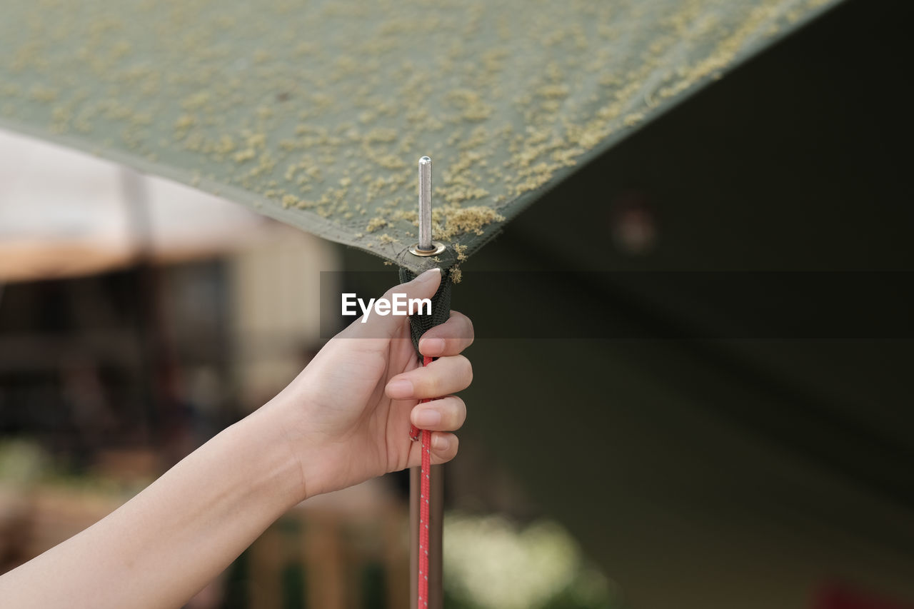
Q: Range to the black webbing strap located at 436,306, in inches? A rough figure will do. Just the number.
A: 21
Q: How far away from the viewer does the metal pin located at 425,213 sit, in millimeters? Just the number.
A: 501
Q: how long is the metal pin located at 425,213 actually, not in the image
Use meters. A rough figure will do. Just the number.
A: 0.05
